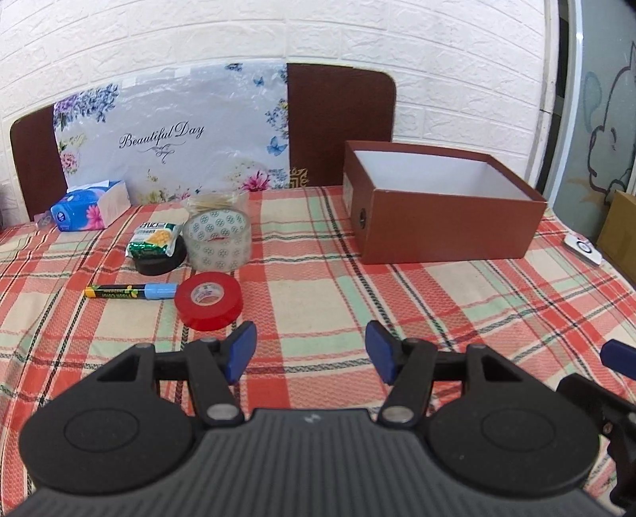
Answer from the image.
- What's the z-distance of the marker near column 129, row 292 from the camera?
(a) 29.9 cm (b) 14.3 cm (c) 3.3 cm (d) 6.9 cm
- a
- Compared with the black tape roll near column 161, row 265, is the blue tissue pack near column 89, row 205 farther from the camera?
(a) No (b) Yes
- b
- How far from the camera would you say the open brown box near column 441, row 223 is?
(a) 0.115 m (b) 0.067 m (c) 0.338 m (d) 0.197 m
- c
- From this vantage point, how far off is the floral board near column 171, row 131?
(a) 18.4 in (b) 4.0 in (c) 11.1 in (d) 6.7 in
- a
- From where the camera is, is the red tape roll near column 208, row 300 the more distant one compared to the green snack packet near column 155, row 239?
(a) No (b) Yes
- a
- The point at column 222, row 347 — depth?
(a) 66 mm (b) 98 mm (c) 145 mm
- b
